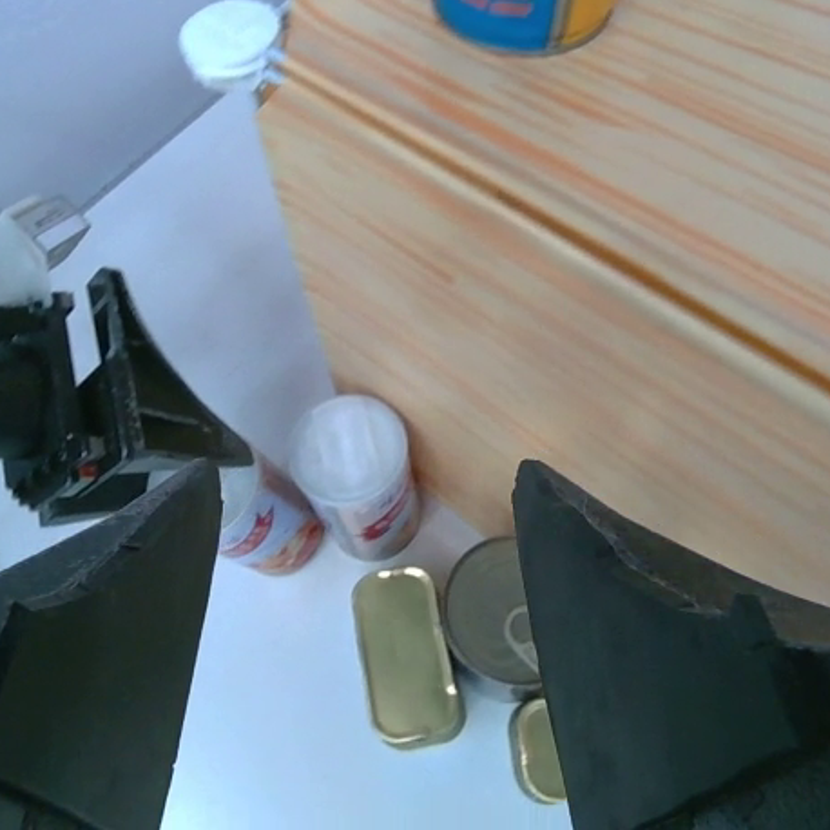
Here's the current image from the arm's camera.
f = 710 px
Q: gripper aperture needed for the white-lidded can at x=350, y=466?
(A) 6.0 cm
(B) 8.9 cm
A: A
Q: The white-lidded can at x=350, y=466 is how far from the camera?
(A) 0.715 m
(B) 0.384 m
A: B
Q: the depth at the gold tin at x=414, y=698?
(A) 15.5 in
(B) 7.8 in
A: A
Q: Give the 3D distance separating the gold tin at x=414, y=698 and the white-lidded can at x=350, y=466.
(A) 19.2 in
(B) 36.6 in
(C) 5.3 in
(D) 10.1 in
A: C
